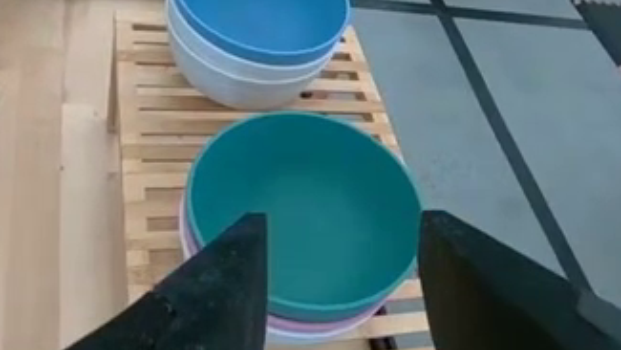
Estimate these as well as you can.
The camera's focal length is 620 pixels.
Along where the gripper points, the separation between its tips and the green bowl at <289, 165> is 307 mm.
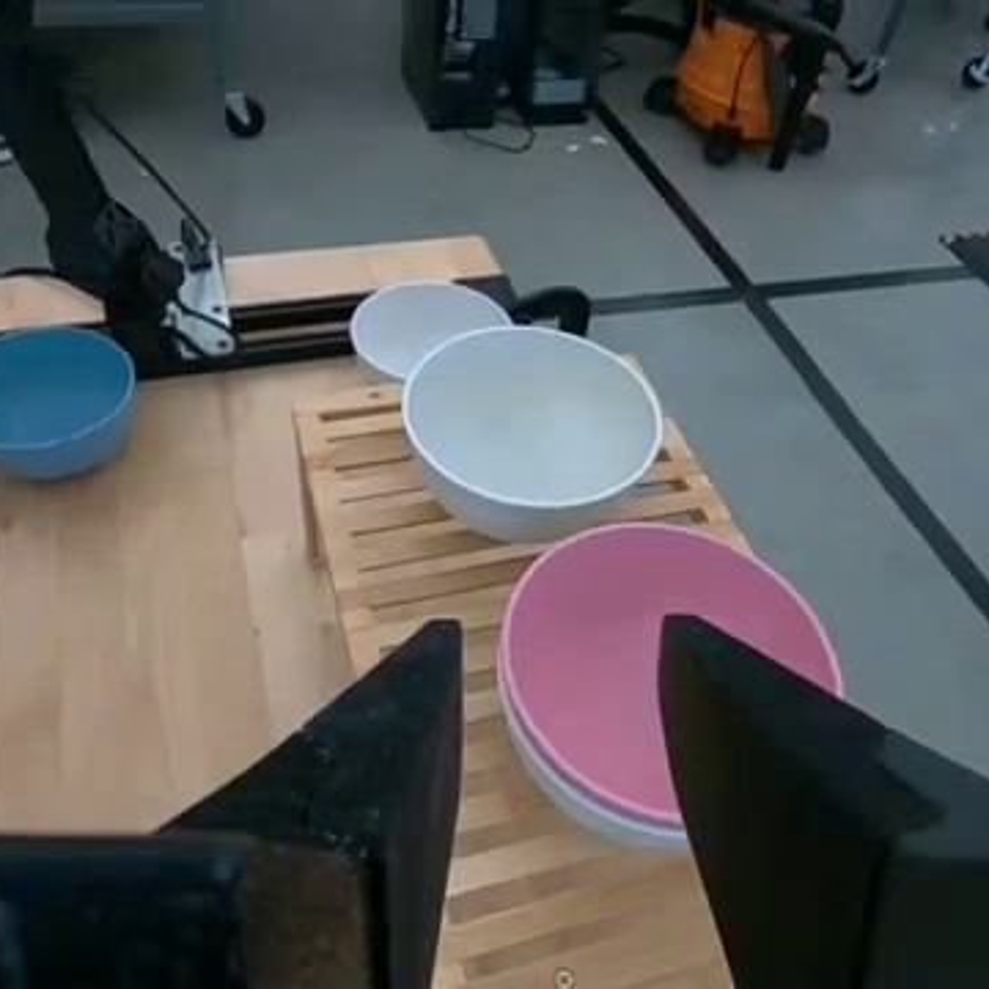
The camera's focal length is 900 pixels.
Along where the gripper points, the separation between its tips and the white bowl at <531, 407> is 431 mm.
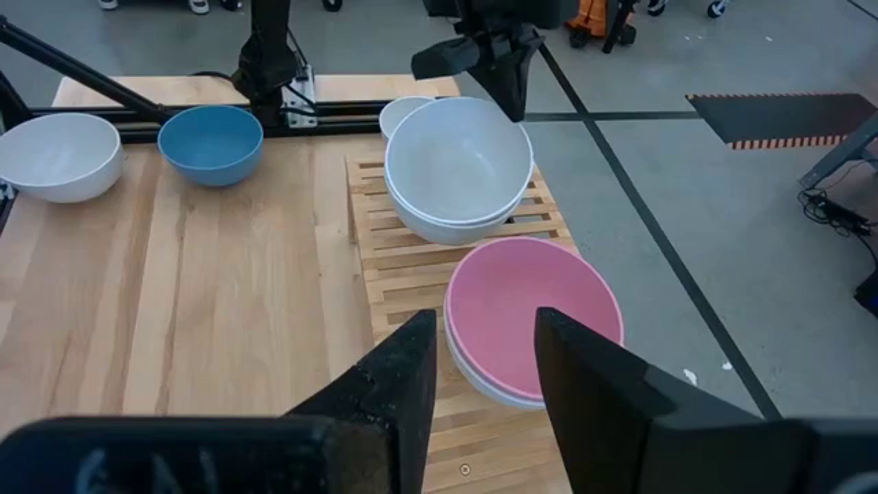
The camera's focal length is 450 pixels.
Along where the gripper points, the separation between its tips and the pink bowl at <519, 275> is 283 mm.
